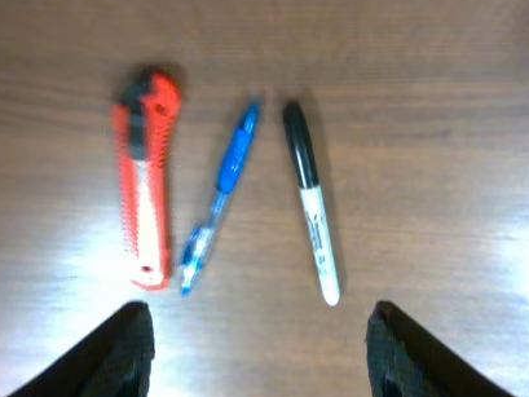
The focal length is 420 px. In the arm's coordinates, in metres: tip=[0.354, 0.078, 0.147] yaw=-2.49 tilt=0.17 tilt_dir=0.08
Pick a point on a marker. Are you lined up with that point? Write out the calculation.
Marker: pixel (296, 131)
Going straight down, the gripper lands at: (302, 137)
Error right in the picture: about -0.003 m
Error up in the picture: about 0.003 m
Picture right, in the arm's axes = (cos(yaw), sin(yaw)) = (cos(-2.49), sin(-2.49)) = (-0.795, -0.606)
Picture up, in the arm's axes = (-sin(yaw), cos(yaw)) = (0.606, -0.795)
Move = error right * picture right + error up * picture up = -0.003 * (-0.795, -0.606) + 0.003 * (0.606, -0.795) = (0.004, -0.001) m
Target = tip + move = (0.354, 0.078) + (0.004, -0.001) = (0.358, 0.077) m
Length of the move = sqrt(0.004^2 + (-0.001)^2) = 0.004 m
Lined up (within 0.02 m)? 0.004 < 0.02, so yes
